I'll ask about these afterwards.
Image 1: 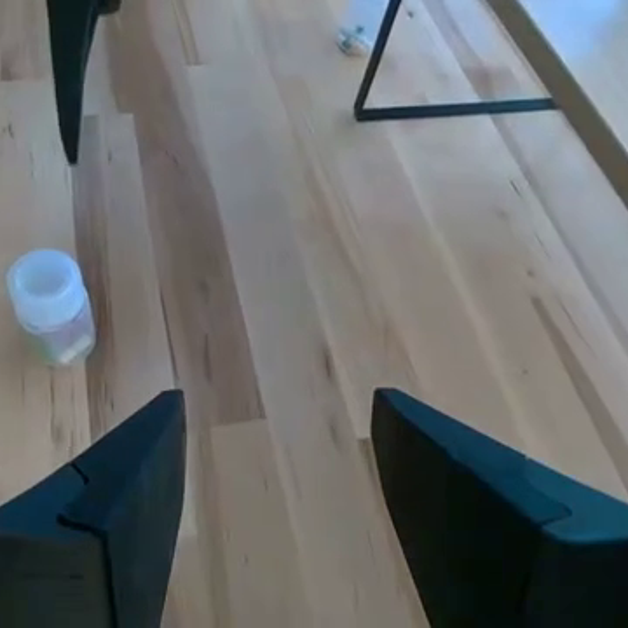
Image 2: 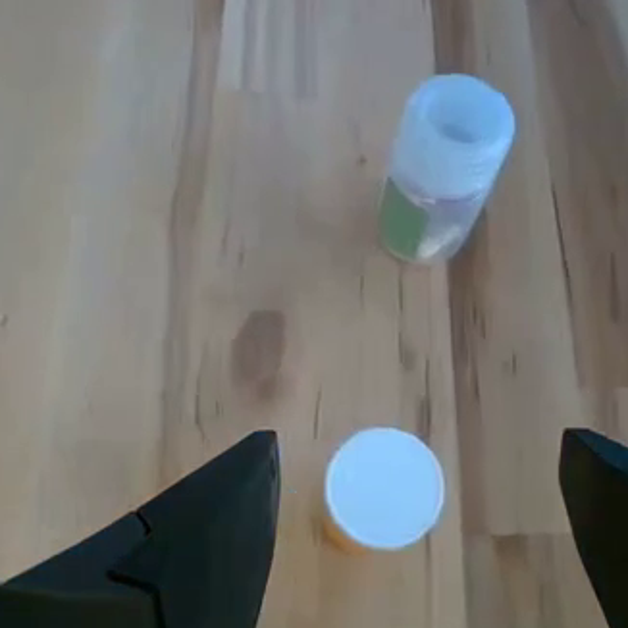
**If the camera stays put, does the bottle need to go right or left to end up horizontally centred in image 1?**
Right.

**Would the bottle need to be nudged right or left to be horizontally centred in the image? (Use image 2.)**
Left.

